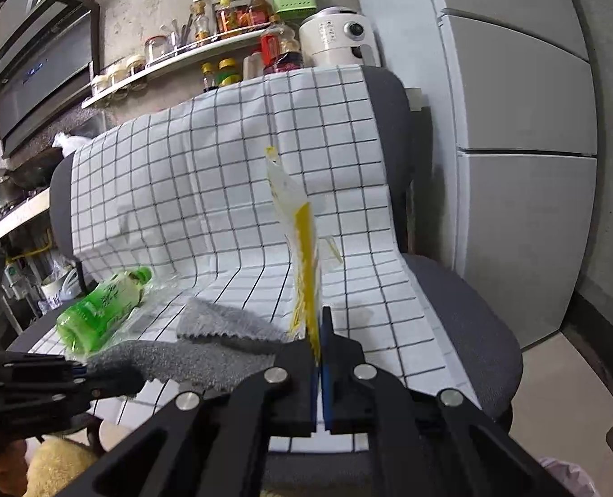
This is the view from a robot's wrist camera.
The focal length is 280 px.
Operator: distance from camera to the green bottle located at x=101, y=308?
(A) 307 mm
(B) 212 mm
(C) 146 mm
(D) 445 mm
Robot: A
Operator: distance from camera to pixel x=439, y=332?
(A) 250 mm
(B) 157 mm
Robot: A
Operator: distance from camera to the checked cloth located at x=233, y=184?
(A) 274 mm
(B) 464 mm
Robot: B
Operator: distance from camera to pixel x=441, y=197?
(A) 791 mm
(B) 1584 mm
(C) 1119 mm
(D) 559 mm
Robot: D
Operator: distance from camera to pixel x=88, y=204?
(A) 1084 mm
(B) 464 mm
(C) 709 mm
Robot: B
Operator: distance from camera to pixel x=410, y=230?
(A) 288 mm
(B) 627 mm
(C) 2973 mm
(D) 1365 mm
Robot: B
